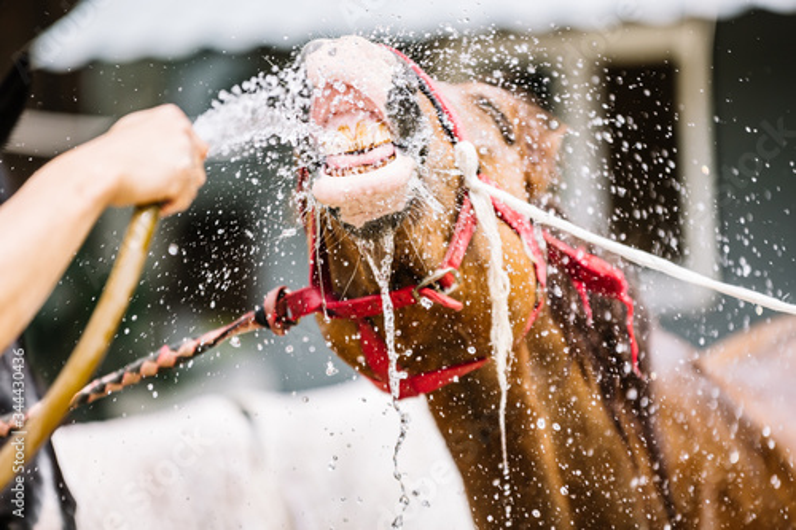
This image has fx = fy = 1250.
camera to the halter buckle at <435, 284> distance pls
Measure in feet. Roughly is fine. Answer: 4
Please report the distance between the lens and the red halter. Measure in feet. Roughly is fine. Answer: 4
